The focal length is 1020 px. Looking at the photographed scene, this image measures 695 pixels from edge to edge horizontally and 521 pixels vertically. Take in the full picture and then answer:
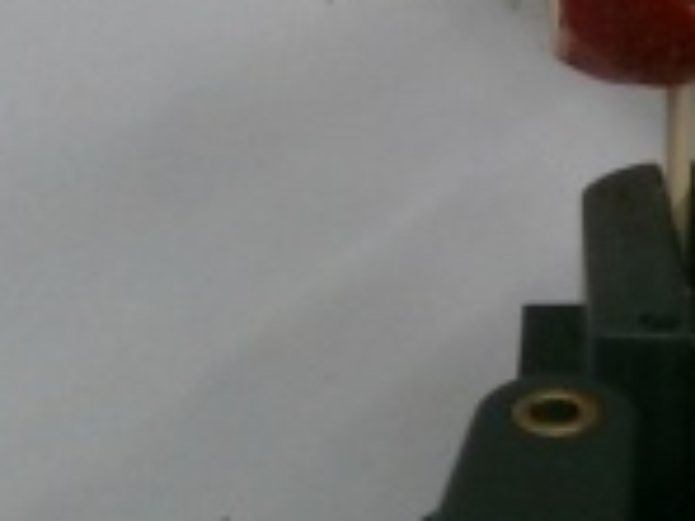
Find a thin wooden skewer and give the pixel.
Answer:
[678,133]

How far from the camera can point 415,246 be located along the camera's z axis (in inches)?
5.73

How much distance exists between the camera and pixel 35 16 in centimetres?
17.3

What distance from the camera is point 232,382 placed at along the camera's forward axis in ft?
0.454

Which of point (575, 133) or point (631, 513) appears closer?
point (631, 513)

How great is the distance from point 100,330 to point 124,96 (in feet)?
0.130

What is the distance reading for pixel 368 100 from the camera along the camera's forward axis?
6.26 inches

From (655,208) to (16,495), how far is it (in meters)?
0.087

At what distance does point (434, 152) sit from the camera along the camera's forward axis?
6.03 inches

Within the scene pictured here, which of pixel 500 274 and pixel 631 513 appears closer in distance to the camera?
pixel 631 513

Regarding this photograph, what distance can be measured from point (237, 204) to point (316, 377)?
3.0 cm

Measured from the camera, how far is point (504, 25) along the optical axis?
16.4cm

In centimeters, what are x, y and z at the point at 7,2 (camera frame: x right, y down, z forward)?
(-5.3, -4.2, 17.5)

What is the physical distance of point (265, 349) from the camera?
0.140 meters

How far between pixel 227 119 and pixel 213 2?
0.025 meters

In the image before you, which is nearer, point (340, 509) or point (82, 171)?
point (340, 509)

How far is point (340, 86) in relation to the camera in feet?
0.527

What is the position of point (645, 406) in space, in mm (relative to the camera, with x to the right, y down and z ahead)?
(22, 11, 72)
